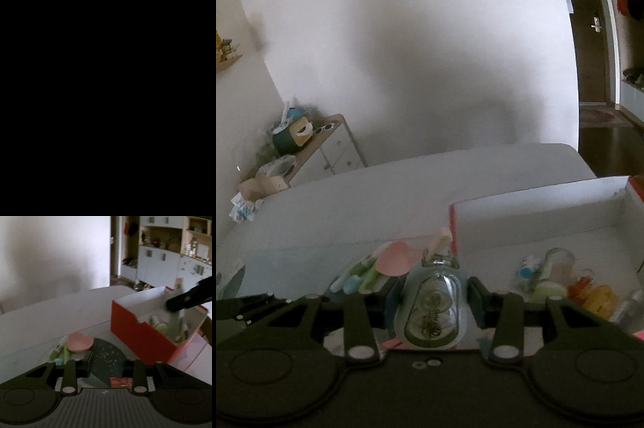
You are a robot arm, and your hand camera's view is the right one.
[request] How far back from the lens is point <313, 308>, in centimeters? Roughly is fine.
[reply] ~7 cm
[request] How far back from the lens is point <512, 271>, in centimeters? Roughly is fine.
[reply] ~32 cm
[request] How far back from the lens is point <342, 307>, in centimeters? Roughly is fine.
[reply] ~8 cm
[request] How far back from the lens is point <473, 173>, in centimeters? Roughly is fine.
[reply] ~51 cm
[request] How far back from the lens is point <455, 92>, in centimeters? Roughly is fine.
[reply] ~104 cm
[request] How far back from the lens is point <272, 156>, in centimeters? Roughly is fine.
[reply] ~95 cm
